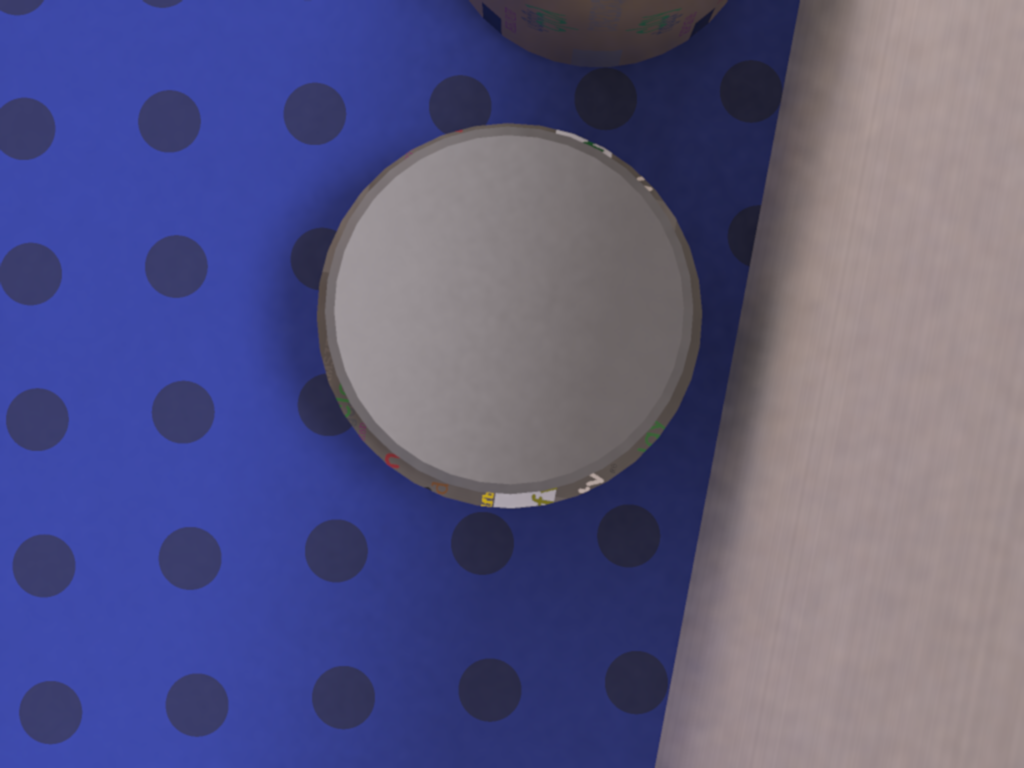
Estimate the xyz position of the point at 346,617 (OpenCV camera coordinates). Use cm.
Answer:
(-3.9, 5.5, 55.7)

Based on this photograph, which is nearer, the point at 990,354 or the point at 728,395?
the point at 990,354

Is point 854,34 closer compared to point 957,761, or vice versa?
point 957,761

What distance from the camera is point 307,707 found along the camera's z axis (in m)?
0.56

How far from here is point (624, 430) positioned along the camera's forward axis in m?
0.46

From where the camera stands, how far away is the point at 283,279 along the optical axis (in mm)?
559

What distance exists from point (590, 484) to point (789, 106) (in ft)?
0.36

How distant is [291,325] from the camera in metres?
0.56

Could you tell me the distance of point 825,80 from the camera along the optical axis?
0.47m

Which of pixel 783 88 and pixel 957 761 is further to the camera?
pixel 783 88

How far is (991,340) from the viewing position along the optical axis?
0.24 metres

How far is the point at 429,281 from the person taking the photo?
46.3 cm

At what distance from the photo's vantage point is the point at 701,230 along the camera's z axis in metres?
0.56

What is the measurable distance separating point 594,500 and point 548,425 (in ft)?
0.32

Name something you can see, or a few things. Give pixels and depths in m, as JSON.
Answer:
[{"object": "jar", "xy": [509, 315], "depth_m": 0.463}]

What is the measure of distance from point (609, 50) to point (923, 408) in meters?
0.27

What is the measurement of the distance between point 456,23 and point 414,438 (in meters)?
0.14

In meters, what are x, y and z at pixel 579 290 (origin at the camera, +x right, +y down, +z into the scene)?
(0.013, -0.018, 0.463)
